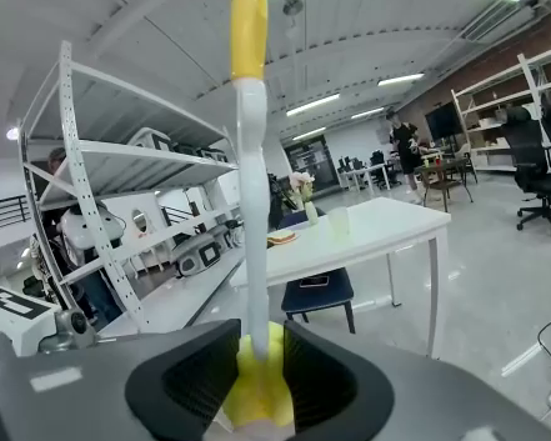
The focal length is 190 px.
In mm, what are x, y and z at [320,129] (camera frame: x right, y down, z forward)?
(1276, -2577, 4999)

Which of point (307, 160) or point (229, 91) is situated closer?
point (229, 91)

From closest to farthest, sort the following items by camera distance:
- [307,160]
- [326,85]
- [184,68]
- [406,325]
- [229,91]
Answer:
1. [406,325]
2. [184,68]
3. [229,91]
4. [326,85]
5. [307,160]

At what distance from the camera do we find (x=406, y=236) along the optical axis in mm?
532

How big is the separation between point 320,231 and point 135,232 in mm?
4588

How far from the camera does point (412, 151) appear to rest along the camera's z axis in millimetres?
2625

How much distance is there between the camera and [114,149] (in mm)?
629

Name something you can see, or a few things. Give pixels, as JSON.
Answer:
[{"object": "brush", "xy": [249, 108]}]

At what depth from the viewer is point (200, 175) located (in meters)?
1.825

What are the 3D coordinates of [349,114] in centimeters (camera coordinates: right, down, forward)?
(206.8, -297.9, 475.0)

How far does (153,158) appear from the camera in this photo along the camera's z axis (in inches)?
33.41

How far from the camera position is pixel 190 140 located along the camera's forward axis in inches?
73.03

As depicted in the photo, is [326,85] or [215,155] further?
[326,85]

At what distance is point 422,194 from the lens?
114.42 inches

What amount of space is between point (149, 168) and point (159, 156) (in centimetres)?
20.7

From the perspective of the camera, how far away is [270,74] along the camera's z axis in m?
2.469

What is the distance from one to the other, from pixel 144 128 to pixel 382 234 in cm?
133.8

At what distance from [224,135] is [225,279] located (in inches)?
68.58
